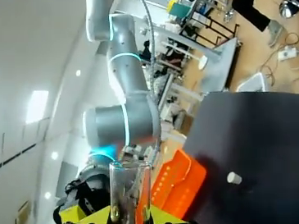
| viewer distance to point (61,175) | 16.6 ft |
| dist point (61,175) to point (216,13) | 21.4 ft |
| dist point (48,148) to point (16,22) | 9.9 ft |
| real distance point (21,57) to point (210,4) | 10.6 ft |
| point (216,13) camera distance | 10.5 ft |
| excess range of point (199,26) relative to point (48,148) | 2.2 ft |
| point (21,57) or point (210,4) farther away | point (210,4) |
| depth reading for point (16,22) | 4.8 ft |
